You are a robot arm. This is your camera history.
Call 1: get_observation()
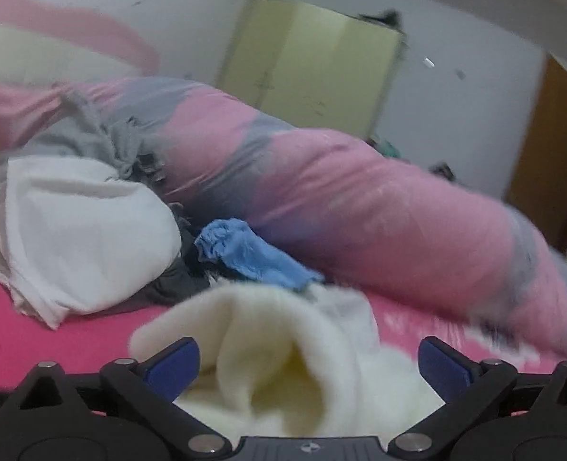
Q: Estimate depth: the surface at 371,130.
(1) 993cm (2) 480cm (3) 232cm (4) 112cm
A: (3)
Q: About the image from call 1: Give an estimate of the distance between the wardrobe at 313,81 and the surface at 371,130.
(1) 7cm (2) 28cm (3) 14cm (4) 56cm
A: (4)
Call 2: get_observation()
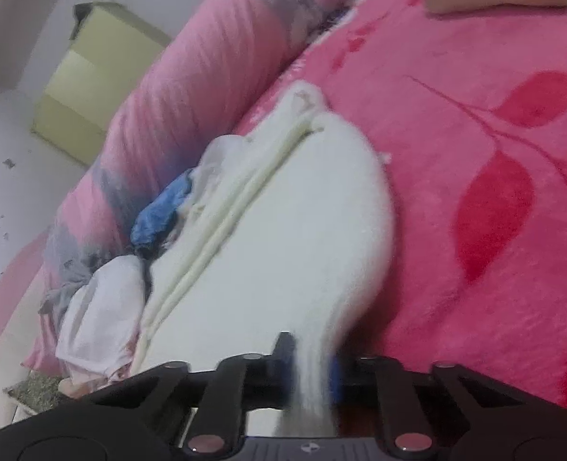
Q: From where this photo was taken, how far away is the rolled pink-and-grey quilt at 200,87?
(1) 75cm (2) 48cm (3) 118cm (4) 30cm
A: (1)
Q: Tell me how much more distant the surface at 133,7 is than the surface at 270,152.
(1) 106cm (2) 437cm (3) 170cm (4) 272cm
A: (3)
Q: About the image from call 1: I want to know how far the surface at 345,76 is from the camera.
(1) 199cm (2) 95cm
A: (1)
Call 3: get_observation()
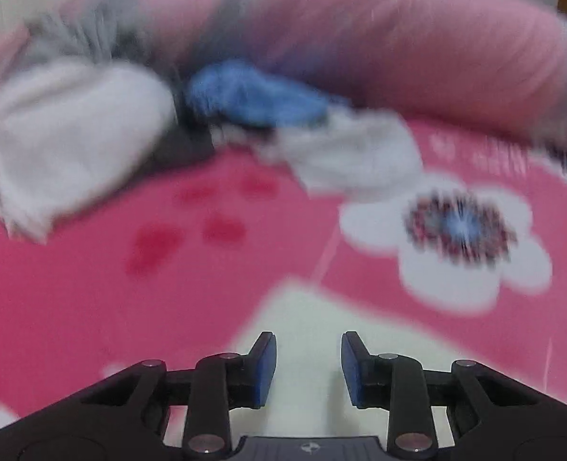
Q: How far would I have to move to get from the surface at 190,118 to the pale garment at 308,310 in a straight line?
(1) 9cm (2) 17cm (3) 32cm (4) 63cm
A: (3)
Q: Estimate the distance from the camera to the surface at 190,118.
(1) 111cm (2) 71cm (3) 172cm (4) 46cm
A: (4)
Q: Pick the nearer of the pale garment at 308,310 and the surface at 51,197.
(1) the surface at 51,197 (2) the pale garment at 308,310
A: (2)
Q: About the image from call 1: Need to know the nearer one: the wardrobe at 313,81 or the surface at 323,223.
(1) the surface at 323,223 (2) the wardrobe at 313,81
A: (1)
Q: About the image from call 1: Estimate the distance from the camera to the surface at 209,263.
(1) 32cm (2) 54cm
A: (2)
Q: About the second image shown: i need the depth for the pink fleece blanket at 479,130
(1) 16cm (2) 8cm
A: (1)
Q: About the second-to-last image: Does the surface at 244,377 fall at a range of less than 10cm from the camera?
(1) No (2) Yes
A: (2)
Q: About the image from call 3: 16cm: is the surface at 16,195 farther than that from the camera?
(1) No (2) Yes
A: (2)
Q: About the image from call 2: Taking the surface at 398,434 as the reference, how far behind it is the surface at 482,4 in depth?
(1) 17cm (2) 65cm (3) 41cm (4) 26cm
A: (1)
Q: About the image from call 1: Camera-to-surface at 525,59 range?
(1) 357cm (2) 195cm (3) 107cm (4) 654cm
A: (2)
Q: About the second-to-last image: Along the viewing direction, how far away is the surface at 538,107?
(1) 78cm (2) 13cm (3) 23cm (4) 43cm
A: (2)
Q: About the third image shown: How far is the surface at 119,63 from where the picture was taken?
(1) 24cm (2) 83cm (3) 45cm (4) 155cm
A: (3)
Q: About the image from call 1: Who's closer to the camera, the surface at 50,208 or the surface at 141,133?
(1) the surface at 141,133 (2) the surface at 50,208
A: (2)
